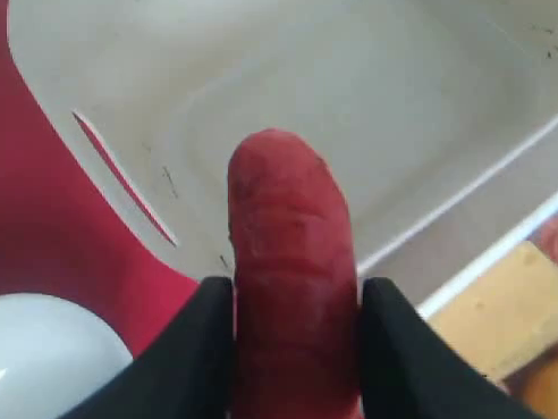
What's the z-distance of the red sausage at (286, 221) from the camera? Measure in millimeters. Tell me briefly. The red sausage at (286, 221) has a depth from the camera of 107mm.
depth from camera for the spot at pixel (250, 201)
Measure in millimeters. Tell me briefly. Seen from the camera, the spot at pixel (250, 201) lies at a depth of 111mm.
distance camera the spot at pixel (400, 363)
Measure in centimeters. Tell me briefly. The spot at pixel (400, 363) has a depth from the camera of 8.1cm.
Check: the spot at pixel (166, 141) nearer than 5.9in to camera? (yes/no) no
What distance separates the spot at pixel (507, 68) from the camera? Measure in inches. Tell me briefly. The distance between the lens and the spot at pixel (507, 68) is 12.8in.
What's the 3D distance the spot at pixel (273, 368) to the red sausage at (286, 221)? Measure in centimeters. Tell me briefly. The estimated distance from the red sausage at (286, 221) to the spot at pixel (273, 368) is 3.1cm.
